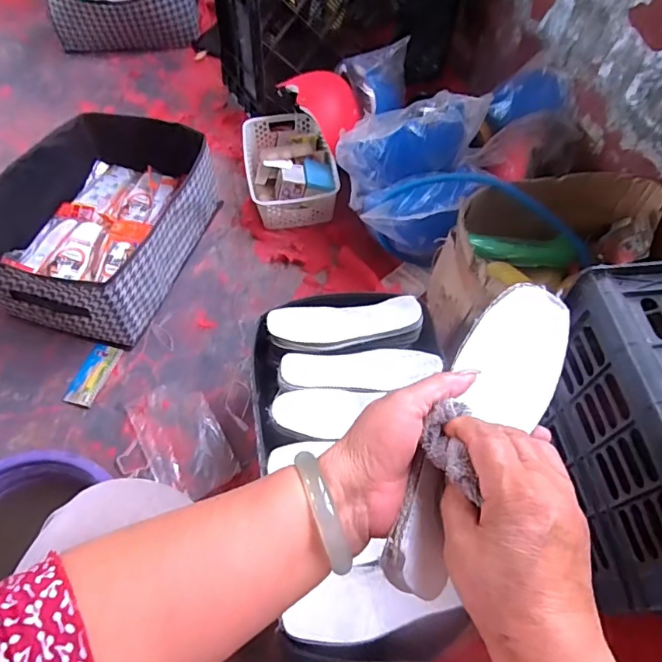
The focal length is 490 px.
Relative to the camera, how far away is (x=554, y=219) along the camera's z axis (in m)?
0.812

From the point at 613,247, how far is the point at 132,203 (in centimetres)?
95.8

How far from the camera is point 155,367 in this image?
91.2 centimetres

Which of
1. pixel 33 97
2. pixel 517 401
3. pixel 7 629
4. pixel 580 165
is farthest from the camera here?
pixel 33 97

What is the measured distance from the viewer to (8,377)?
2.986 ft

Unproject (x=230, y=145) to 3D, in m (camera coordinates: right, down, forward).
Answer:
(-0.261, -0.481, 1.270)

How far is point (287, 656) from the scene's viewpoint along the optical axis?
695 mm

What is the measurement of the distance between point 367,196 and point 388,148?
0.125 m

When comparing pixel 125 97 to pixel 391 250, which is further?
pixel 125 97

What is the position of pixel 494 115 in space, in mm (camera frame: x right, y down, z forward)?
(353, -466, 1057)

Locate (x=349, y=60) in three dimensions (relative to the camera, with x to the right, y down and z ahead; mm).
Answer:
(42, -626, 1134)

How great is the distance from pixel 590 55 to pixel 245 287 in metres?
0.825

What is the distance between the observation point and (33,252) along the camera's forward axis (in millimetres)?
965

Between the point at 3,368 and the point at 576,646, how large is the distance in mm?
1011

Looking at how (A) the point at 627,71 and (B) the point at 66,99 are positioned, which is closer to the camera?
(A) the point at 627,71

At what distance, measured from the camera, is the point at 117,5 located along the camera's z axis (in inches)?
54.77

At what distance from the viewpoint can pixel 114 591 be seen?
0.247 m

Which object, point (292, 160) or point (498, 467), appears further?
point (292, 160)

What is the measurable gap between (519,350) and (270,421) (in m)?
0.391

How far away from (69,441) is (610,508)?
811 mm

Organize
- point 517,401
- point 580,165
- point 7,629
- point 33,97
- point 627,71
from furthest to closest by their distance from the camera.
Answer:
point 33,97
point 580,165
point 627,71
point 517,401
point 7,629

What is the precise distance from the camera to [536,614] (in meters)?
0.221

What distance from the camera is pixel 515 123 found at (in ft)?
3.236
